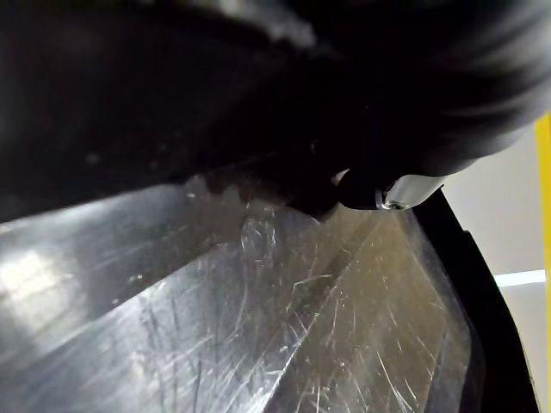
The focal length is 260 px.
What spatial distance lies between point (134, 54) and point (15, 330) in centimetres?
6.2

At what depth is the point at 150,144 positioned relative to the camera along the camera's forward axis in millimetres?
75

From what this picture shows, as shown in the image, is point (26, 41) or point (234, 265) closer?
point (26, 41)

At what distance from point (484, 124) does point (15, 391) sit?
0.117m

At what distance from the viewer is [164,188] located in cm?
6.7

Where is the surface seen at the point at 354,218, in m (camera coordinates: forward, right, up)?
(0.146, 0.041, -0.001)

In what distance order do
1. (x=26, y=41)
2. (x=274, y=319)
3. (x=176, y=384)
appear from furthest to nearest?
1. (x=274, y=319)
2. (x=176, y=384)
3. (x=26, y=41)

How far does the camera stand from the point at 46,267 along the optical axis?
52mm

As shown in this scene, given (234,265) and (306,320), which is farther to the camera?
(306,320)

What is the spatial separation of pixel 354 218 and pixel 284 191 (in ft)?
0.208

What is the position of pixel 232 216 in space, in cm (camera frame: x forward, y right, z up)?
(8.0, -1.5, 0.0)

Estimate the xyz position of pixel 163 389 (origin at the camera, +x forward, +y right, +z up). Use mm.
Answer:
(70, -32, -47)

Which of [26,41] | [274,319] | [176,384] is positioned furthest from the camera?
[274,319]

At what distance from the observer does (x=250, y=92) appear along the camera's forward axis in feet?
0.250

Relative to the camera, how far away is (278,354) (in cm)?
9.8

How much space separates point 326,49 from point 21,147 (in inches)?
2.87

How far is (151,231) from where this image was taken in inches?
2.49

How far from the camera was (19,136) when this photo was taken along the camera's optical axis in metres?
0.056

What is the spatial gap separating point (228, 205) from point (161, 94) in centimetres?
3.5

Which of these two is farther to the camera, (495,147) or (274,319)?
(274,319)

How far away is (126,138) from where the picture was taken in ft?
0.233

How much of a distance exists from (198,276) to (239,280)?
0.013m

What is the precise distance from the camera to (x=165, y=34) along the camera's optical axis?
0.203ft
